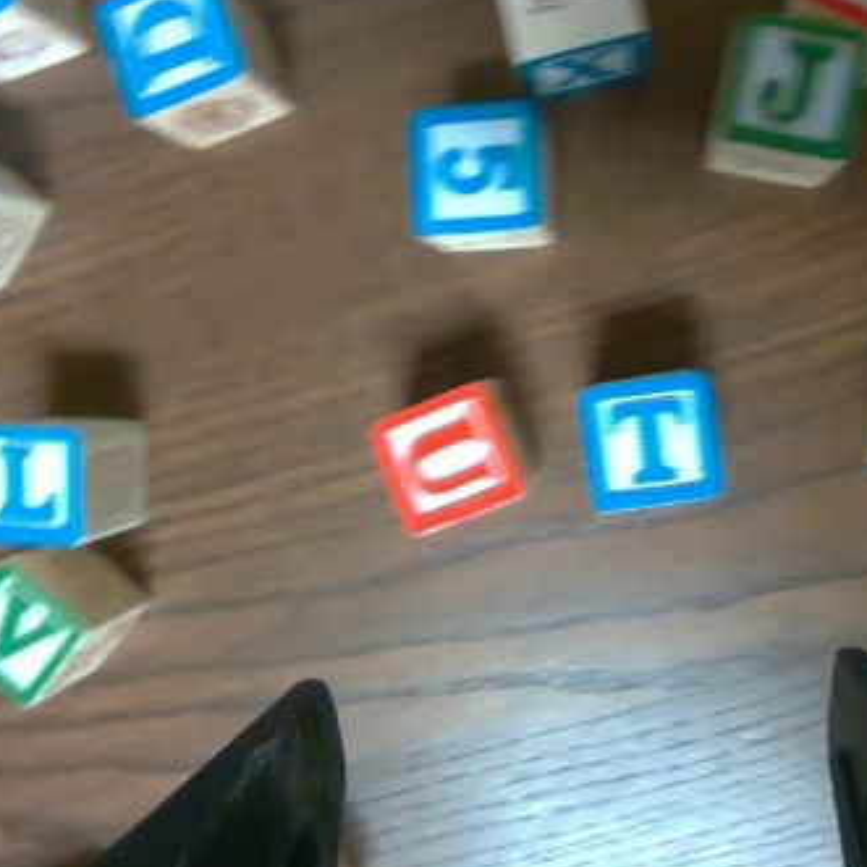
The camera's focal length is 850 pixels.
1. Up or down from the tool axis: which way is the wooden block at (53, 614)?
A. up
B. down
B.
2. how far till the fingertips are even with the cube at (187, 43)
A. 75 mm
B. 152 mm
B.
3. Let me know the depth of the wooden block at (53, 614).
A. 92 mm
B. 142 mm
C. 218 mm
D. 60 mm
C.
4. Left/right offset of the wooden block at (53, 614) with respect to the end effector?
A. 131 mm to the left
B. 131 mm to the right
A.
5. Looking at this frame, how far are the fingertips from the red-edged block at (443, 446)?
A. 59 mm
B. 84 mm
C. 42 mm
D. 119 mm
D.
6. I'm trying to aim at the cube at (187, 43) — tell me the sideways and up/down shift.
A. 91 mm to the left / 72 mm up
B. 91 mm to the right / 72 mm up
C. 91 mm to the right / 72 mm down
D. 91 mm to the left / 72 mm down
A.
